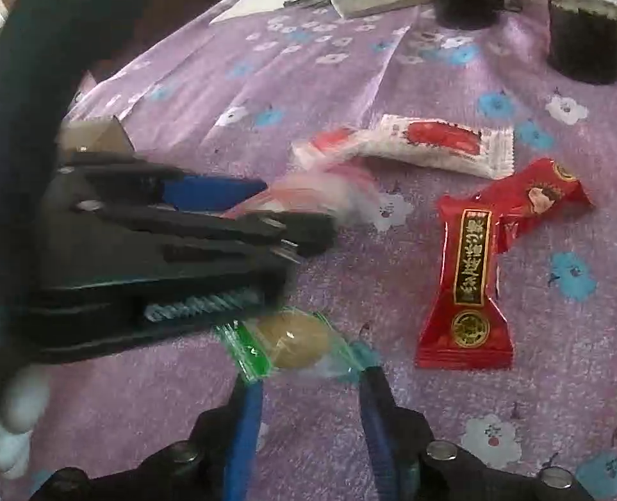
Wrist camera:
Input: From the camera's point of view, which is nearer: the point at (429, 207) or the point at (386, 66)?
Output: The point at (429, 207)
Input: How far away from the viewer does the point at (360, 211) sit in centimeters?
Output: 18.3 cm
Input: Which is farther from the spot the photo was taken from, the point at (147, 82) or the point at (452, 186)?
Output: The point at (147, 82)
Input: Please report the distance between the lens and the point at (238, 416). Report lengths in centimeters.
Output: 9.0 cm
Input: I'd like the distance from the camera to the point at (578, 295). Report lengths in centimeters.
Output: 12.7 cm
